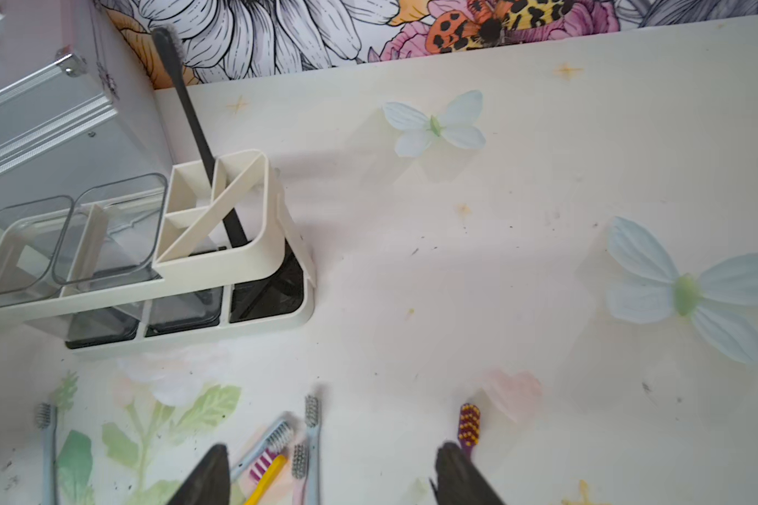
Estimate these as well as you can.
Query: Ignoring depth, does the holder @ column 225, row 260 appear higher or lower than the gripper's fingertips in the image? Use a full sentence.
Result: In the image, the holder @ column 225, row 260 appears higher than the gripper's fingertips.
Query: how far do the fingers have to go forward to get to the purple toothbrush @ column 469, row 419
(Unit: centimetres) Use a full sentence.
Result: The along-axis distance from the fingertips to the purple toothbrush @ column 469, row 419 works out to 10.7 centimeters.
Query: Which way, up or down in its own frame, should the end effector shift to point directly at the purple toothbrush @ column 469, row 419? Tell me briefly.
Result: Move the gripper down.
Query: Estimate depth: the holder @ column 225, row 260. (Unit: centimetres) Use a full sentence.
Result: The range from the camera to the holder @ column 225, row 260 is 22.1 centimeters.
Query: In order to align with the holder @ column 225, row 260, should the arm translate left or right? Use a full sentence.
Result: To reach the holder @ column 225, row 260, the hand has to go left.
